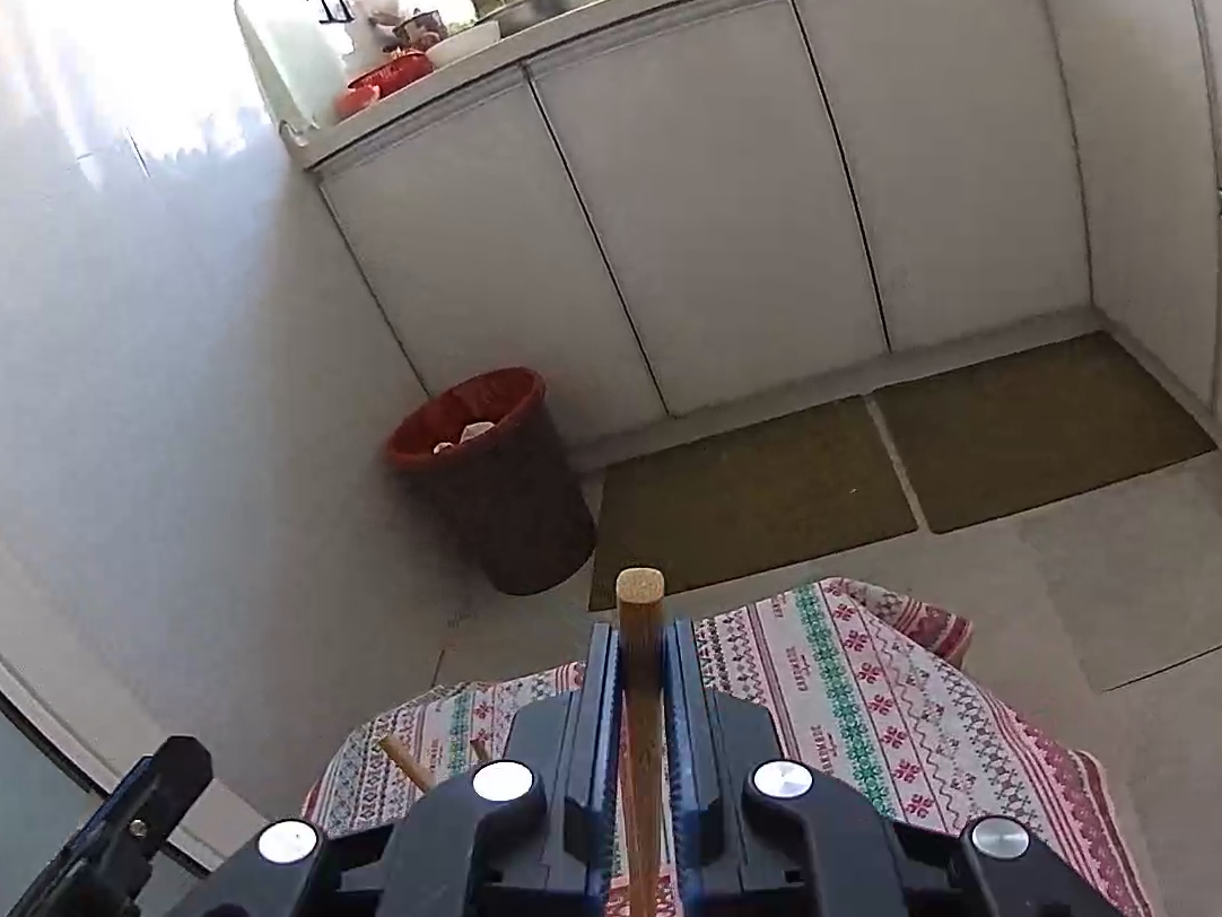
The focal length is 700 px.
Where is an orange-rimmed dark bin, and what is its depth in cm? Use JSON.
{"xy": [507, 497], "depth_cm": 101.0}
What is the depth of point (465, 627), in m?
1.103
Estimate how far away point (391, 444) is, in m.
1.037
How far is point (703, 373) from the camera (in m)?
1.175
